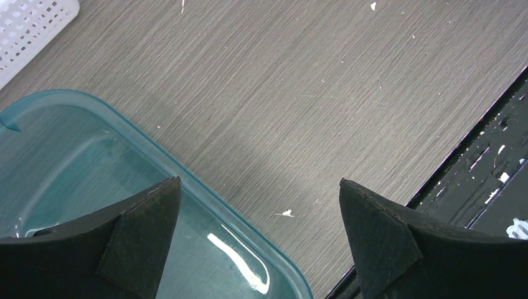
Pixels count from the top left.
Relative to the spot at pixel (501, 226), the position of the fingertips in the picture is higher.
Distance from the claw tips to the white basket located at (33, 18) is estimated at 0.362 meters.
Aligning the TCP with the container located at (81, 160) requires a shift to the left.
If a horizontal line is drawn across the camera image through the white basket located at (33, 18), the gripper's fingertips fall below it.
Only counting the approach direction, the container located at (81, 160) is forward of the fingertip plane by 0.119 meters.
